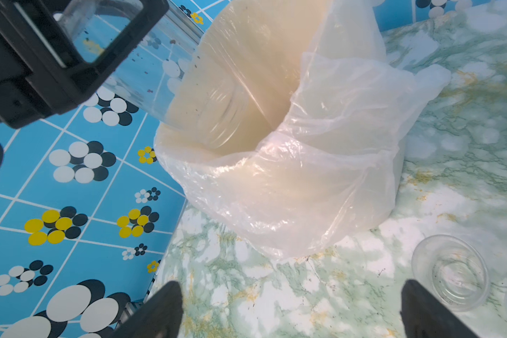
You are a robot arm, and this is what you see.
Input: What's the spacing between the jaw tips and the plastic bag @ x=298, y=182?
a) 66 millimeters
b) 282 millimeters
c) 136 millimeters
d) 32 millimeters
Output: a
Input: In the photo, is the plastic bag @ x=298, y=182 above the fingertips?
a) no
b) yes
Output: b
